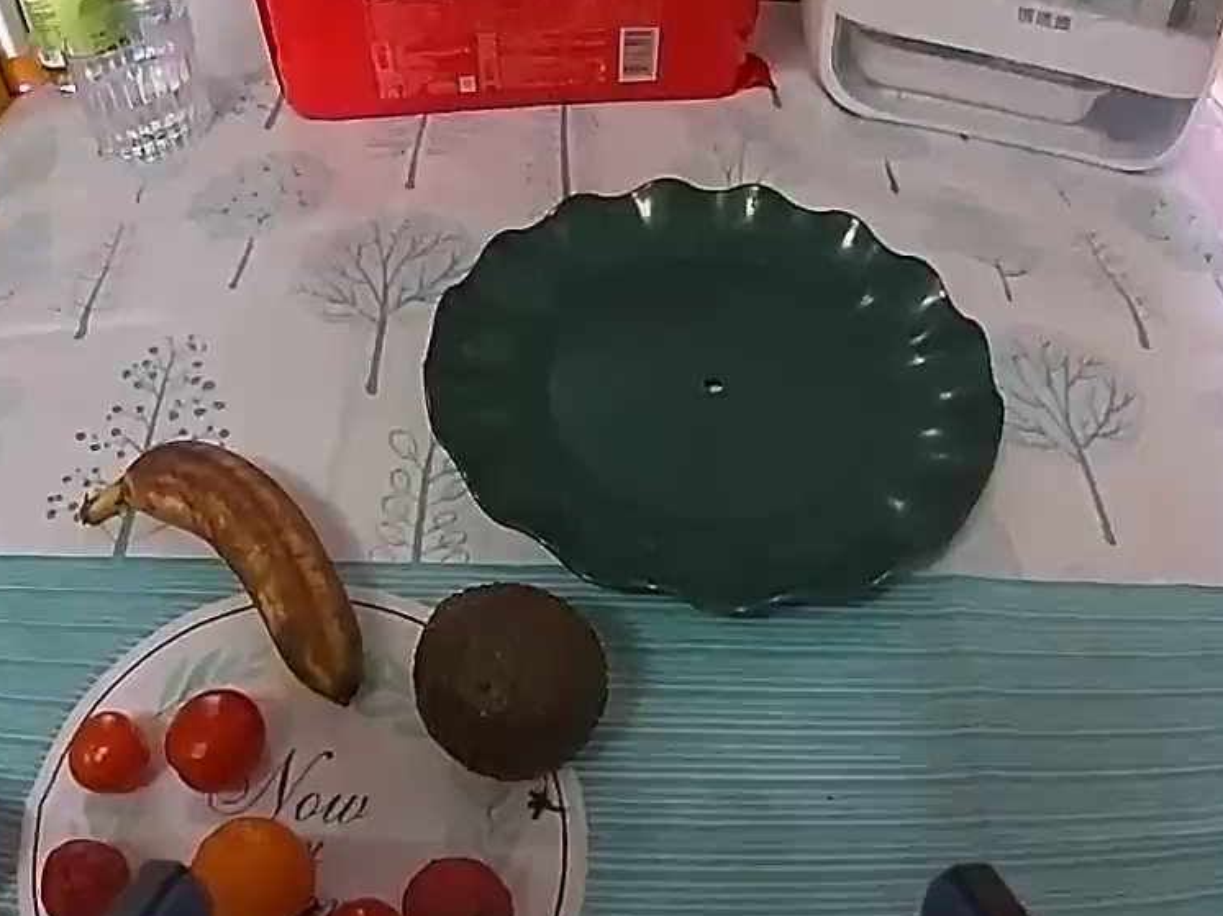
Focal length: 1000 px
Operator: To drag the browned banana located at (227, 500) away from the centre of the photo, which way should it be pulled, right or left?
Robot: Left.
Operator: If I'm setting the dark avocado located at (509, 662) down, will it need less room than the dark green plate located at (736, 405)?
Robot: Yes.
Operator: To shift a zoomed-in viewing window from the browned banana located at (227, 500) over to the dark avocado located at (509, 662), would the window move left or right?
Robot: Right.
